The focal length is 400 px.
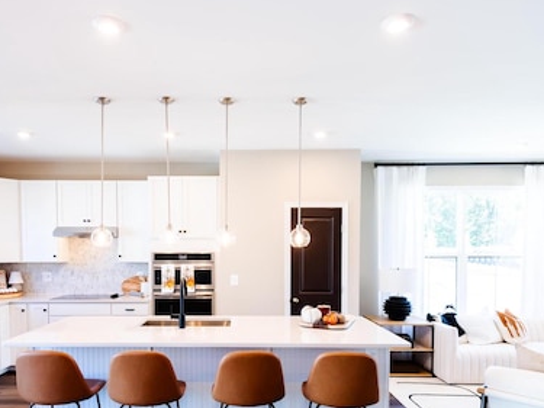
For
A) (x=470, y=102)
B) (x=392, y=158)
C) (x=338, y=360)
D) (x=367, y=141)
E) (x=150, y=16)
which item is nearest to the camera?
(x=150, y=16)

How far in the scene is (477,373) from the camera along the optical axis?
450cm

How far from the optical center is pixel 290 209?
4.71m

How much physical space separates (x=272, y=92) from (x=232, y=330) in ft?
5.88

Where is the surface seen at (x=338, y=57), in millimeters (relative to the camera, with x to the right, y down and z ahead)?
(356, -796, 2140)

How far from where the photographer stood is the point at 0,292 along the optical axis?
190 inches

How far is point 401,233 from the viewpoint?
5478 mm

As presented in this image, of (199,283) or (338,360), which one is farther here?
(199,283)

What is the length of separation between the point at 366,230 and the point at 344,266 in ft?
3.49

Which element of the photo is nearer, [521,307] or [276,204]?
[276,204]

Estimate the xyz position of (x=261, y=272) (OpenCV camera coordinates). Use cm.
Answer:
(-13, 78, 472)

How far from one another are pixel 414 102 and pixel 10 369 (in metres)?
5.25

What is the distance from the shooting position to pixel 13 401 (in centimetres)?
385

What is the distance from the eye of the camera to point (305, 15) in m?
1.68

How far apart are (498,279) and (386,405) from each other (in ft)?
11.7

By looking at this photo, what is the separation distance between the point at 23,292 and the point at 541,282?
22.4ft

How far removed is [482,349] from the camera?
14.9ft

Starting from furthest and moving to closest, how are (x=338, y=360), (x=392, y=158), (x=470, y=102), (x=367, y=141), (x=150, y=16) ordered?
(x=392, y=158)
(x=367, y=141)
(x=470, y=102)
(x=338, y=360)
(x=150, y=16)

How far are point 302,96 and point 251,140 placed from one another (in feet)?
4.68

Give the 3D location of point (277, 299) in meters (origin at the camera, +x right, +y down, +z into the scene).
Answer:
(0.05, 1.10, 4.75)

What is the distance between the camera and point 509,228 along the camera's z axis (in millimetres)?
5710

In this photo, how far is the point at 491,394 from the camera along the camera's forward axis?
9.32 ft

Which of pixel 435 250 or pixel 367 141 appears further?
pixel 435 250
